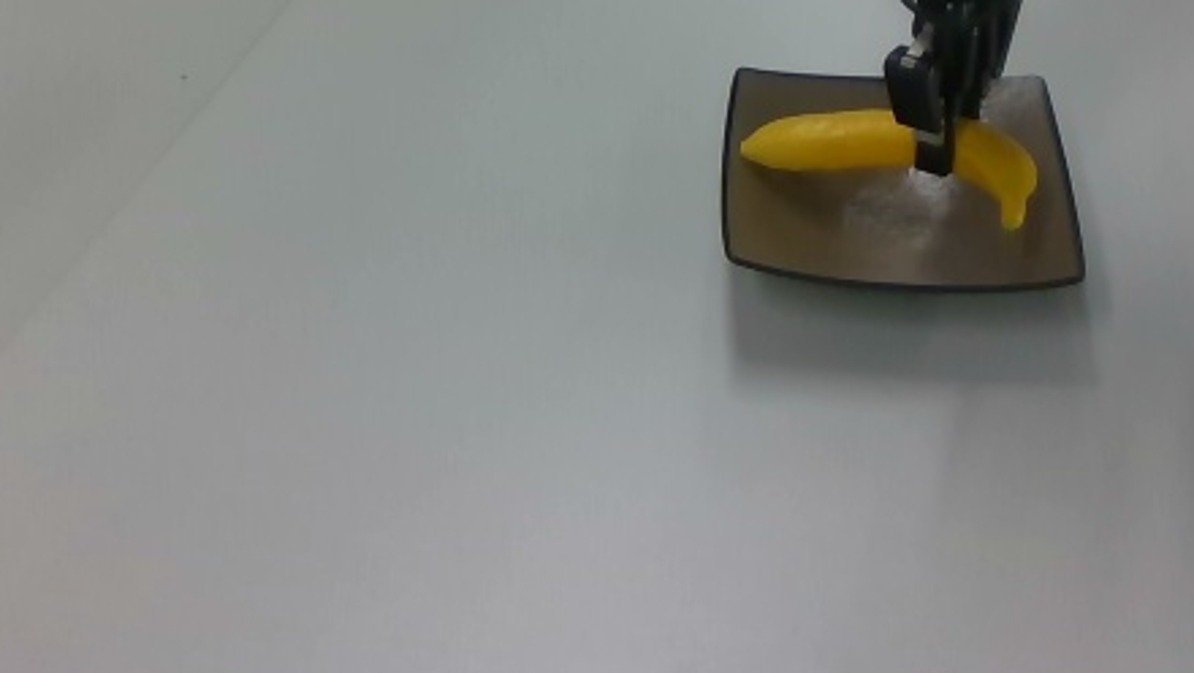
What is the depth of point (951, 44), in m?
0.965
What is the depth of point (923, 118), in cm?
98.3
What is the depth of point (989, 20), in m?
0.985
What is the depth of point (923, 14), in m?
0.960
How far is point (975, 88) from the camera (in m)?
1.022
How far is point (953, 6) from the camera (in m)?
0.956
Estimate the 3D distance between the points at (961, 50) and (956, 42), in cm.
0.7
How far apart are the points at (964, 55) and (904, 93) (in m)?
0.043
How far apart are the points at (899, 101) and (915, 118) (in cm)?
1.7
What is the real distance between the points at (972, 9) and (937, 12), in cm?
3.6
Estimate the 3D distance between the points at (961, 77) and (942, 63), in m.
0.014
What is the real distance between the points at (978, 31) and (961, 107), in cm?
7.9
